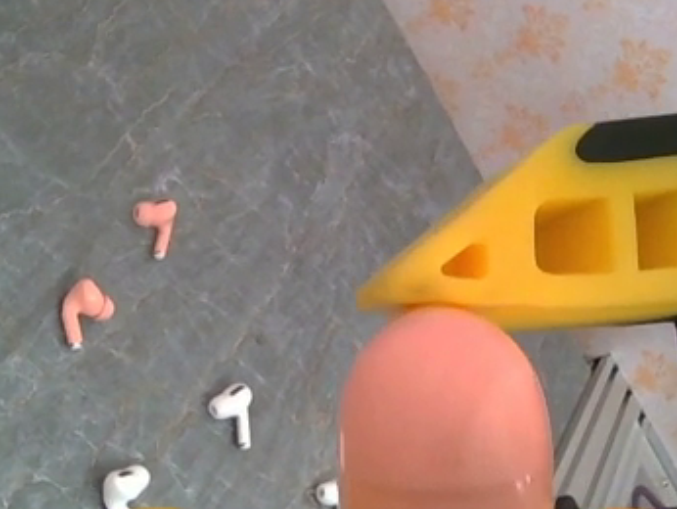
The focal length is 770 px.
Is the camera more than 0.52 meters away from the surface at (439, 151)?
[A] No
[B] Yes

[B]

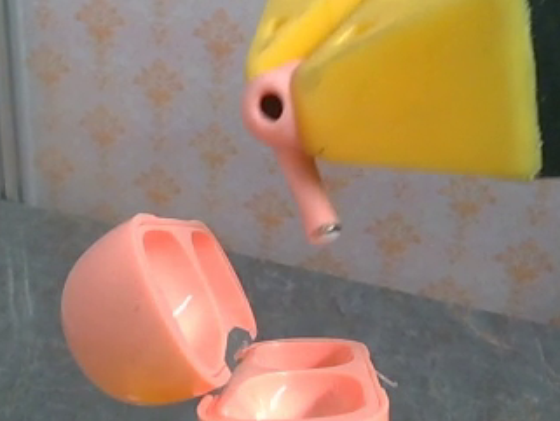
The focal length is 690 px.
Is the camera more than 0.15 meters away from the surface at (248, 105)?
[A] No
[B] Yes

[A]

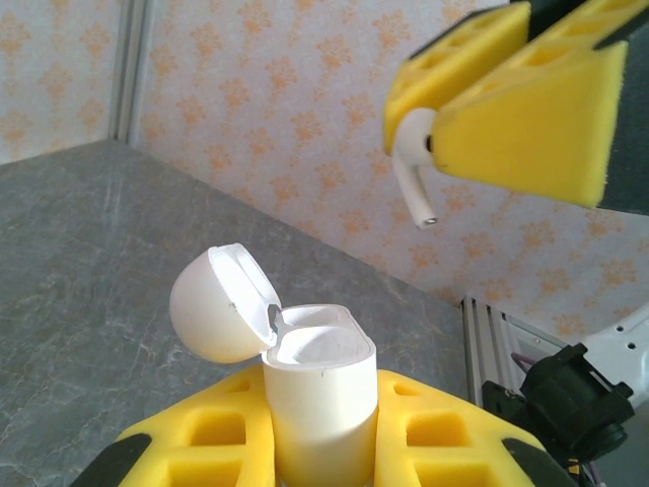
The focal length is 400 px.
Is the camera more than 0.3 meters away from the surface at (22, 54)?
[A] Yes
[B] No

[A]

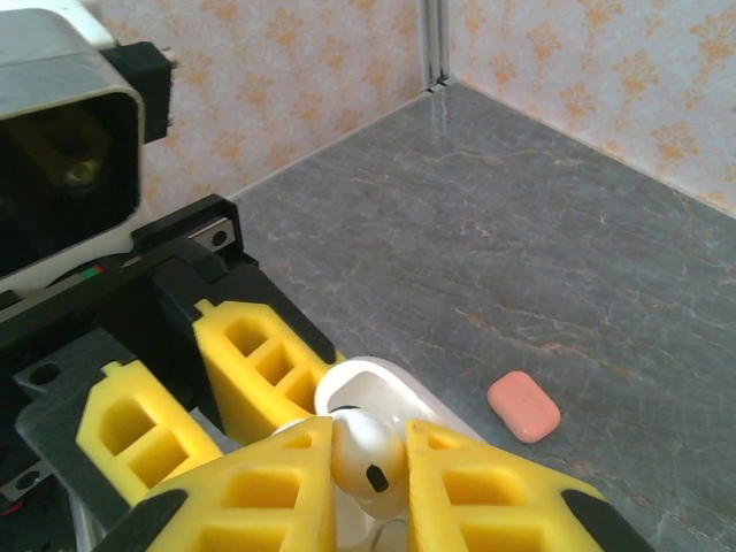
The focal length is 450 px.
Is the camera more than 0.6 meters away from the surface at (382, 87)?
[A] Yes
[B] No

[A]

